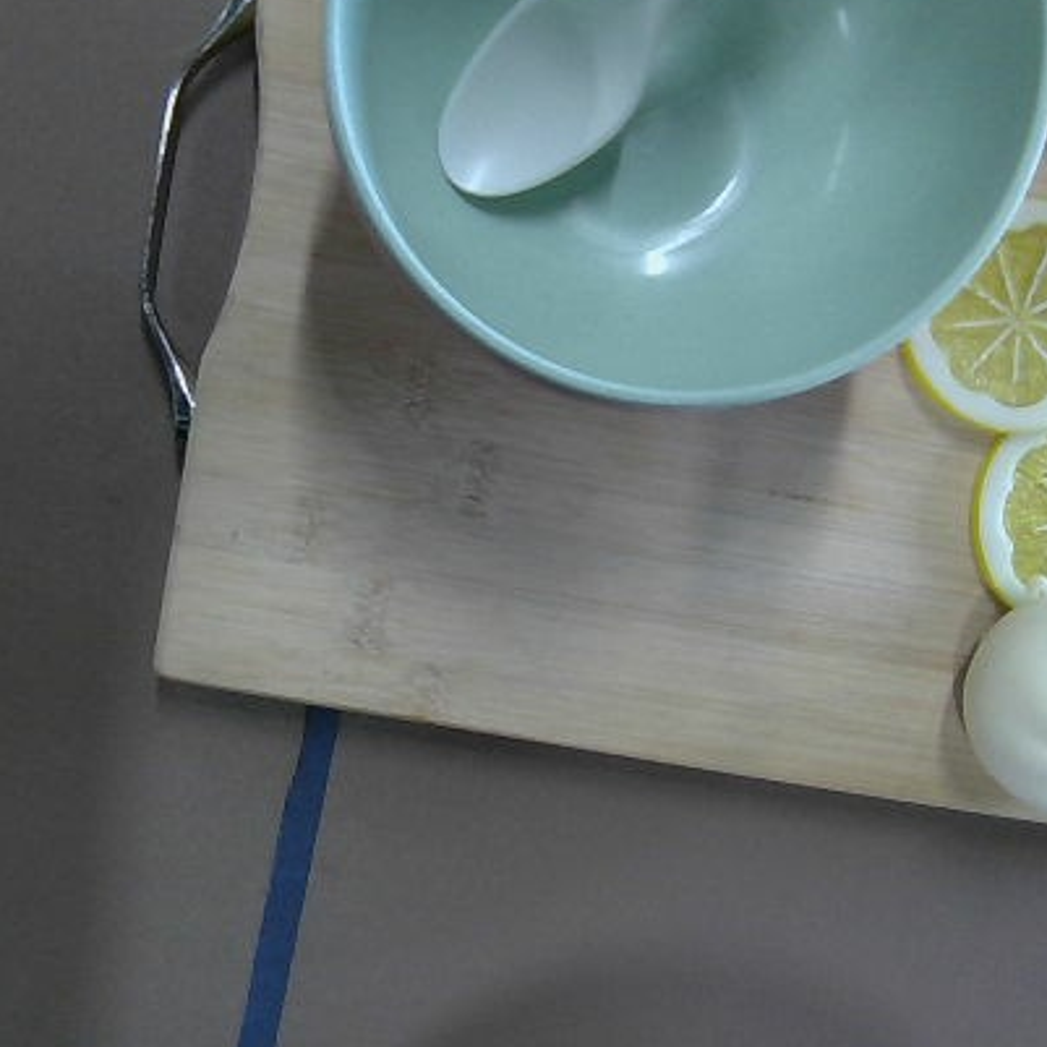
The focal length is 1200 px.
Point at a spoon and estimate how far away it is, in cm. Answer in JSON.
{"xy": [549, 90], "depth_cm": 26.0}
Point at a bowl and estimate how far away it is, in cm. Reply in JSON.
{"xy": [823, 163], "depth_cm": 26.4}
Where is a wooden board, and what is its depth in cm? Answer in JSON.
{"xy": [434, 536], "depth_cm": 30.0}
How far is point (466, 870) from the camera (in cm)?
32.0
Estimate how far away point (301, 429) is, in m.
0.295
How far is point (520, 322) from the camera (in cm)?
24.6
